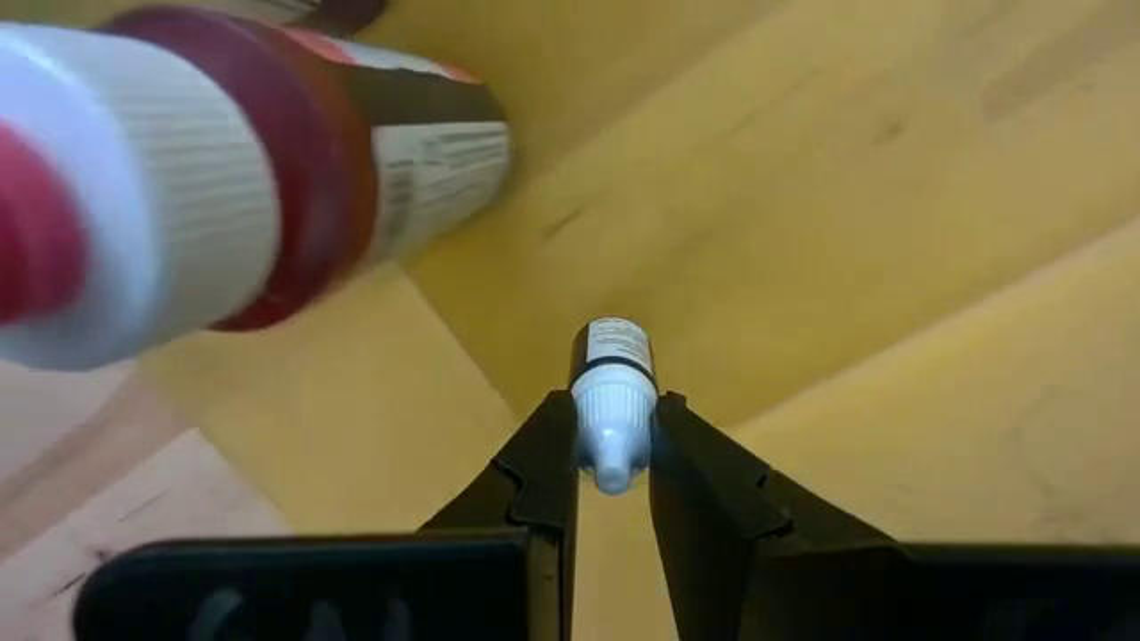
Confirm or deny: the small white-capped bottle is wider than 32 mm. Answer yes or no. no
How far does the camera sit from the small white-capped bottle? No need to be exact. 100 mm
